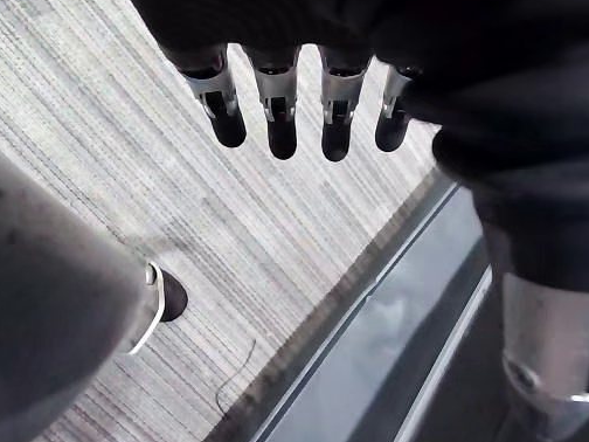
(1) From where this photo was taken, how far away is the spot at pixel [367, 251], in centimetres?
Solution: 67.8
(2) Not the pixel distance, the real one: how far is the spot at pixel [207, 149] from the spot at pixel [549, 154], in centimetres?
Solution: 56.3
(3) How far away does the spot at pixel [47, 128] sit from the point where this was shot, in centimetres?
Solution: 49.7
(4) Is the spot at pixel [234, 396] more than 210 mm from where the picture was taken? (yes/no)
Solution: yes
